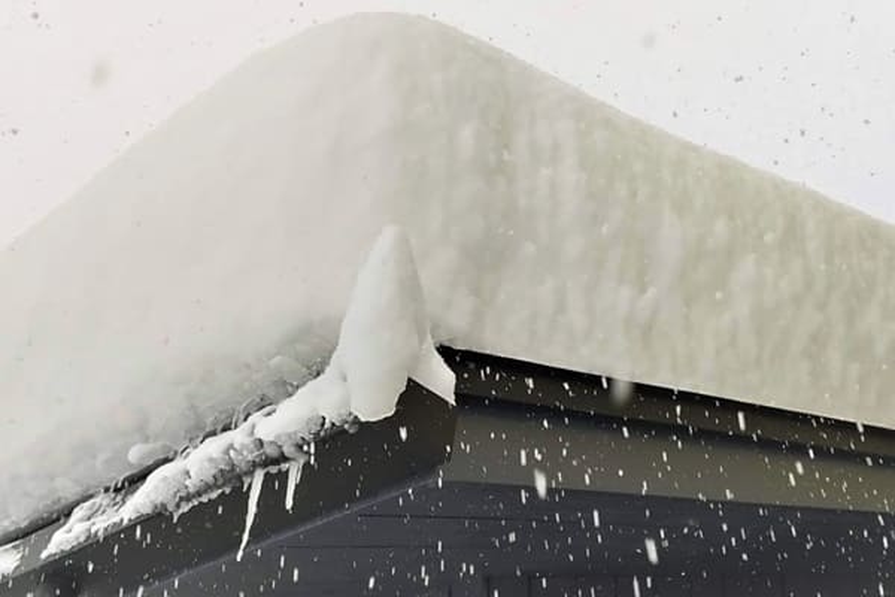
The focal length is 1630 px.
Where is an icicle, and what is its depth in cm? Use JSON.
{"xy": [251, 509], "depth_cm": 282.5}
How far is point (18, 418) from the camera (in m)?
3.54
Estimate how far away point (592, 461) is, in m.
2.82
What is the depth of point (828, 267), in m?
3.42
